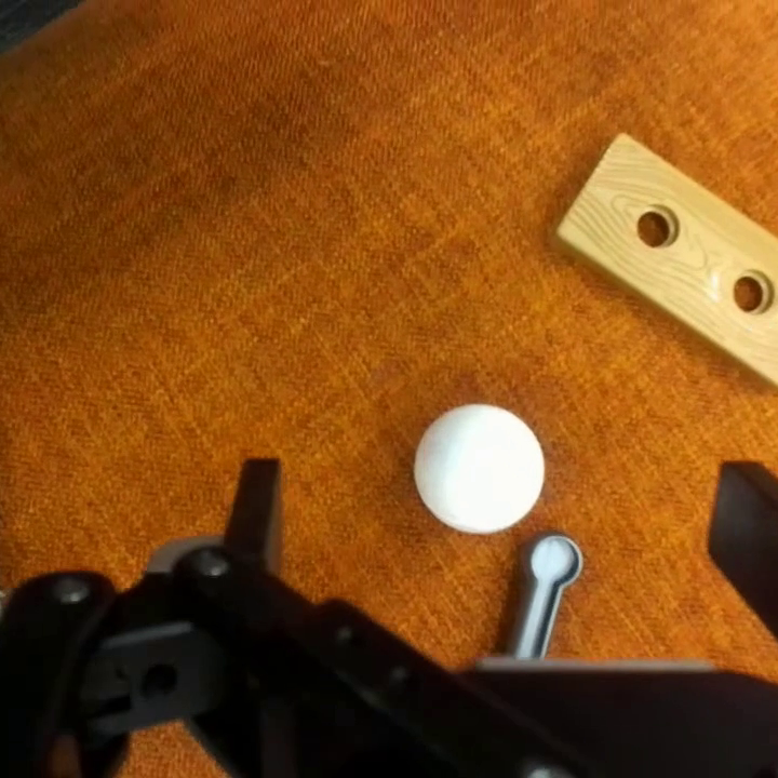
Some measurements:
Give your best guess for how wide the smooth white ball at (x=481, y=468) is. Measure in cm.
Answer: 3.7 cm
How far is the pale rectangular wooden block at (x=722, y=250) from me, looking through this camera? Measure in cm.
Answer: 25.2 cm
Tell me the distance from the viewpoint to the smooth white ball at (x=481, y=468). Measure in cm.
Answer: 22.9 cm
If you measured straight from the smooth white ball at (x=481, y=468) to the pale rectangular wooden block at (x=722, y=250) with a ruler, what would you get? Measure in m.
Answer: 0.107 m
